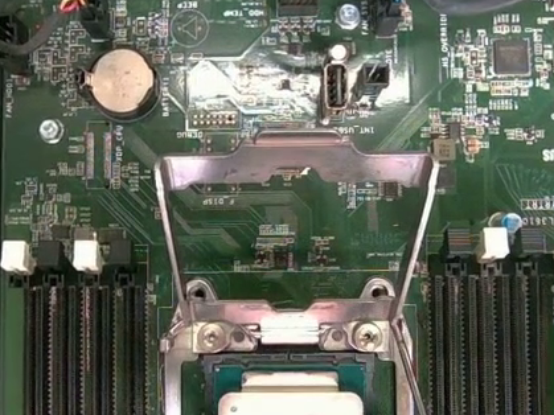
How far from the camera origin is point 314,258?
16.2 centimetres

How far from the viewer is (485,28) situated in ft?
0.56

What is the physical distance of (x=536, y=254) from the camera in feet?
0.48

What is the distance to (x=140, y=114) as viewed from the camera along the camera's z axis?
0.539 feet

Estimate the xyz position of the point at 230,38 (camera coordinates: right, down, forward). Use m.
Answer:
(-0.015, -0.053, 0.169)

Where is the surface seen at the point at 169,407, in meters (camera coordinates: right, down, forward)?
(-0.032, 0.061, 0.155)

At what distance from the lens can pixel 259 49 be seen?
0.555ft

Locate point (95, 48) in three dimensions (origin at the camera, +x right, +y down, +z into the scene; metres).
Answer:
(-0.058, -0.051, 0.168)

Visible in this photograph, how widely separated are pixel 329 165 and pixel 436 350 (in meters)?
0.07

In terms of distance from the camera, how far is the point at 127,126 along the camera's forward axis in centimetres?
16.6

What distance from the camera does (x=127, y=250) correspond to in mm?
150

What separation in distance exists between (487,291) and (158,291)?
100mm

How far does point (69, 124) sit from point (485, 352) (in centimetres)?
14.7

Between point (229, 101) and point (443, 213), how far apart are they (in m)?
0.08

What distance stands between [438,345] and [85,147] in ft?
0.41

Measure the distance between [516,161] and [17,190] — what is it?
157 mm

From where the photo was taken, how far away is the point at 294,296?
0.16 meters

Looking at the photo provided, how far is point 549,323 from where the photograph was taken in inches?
6.11
